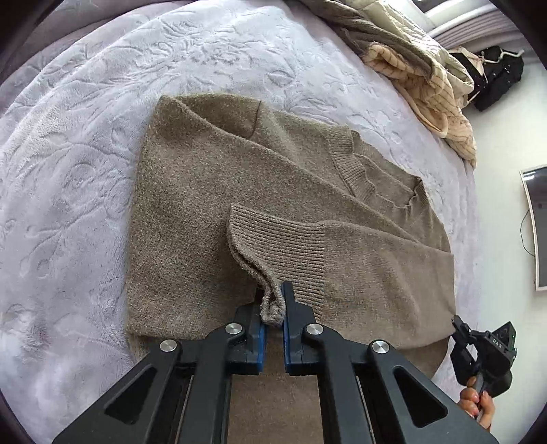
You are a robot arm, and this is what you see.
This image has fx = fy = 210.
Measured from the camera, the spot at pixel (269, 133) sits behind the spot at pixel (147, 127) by 4 cm.
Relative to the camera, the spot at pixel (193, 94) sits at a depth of 14 cm.
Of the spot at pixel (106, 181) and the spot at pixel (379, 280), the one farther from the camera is the spot at pixel (379, 280).
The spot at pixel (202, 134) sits 14 cm from the camera.
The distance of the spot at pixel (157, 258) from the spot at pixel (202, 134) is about 10 cm.
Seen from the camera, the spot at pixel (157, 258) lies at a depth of 12 cm.
